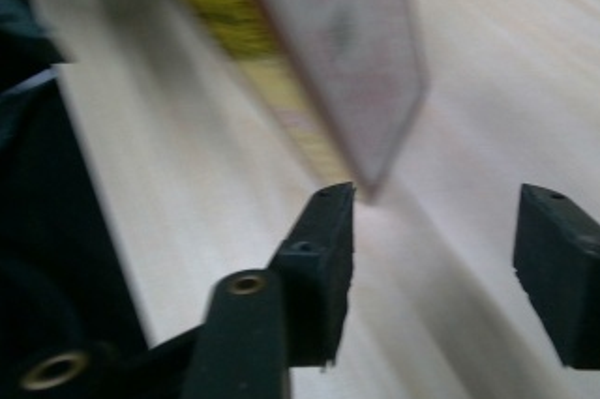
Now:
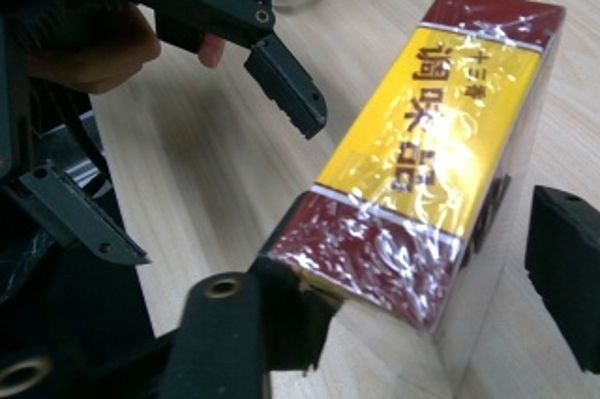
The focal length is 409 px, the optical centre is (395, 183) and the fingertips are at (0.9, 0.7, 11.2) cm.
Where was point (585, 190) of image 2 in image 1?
[512, 22]
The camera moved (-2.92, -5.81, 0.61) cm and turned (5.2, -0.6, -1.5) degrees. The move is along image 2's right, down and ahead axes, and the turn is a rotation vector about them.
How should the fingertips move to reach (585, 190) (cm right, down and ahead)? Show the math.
Same point in image 1: (512, 22)
Lens distortion: small
With the camera's turn undone = (512, 22) rotated by (-5.2, 0.6, 1.5) degrees = (517, 66)
Disparity in y = 66 − 190 = -124 px
Pixels from centre = 66 − 183 = -117 px
Depth = (focal length × move down − pixels from centre × move ahead) ÷ disparity = (409 × (-5.81) − (-117) × 0.61) ÷ (-124) = (-2376.29 − (-71.37)) ÷ (-124) = -2304.92 ÷ (-124) = 18.6 cm
Right of the camera = (x − centre x) × depth ÷ focal length = (585 − 395) × 18.6 ÷ 409 = 8.6 cm
Down from the camera = (y − centre y) × depth ÷ focal length = (190 − 183) × 18.6 ÷ 409 = 0.3 cm
From the fingertips = (right, down, depth) − fingertips = (8.6, 0.3, 18.6) − (0.9, 0.7, 11.2) = (7.7, -0.4, 7.4) cm
Between the fingers? no
